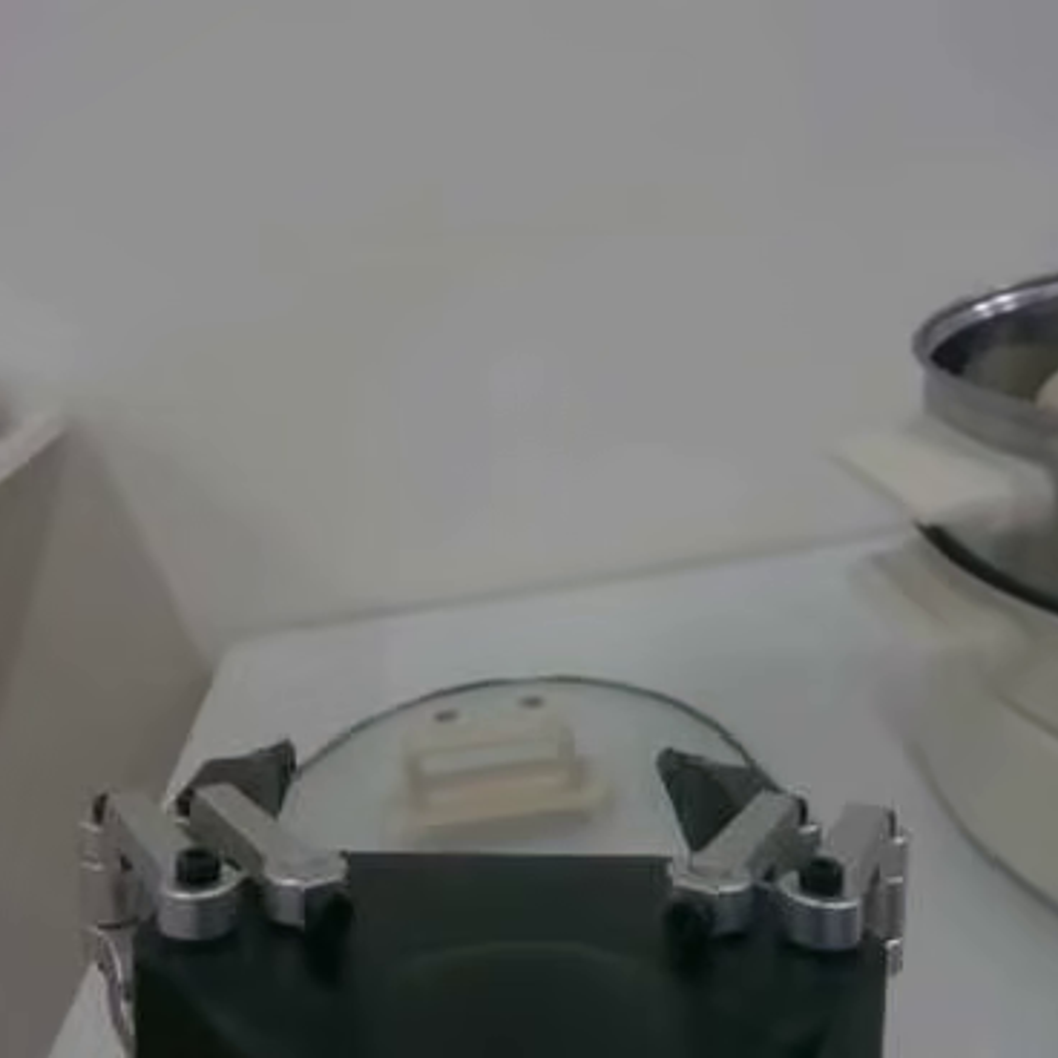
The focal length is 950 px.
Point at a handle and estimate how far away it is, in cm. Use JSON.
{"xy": [938, 472], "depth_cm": 34.3}
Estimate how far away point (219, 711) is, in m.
0.652
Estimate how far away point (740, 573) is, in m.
0.689
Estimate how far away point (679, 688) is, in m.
0.582
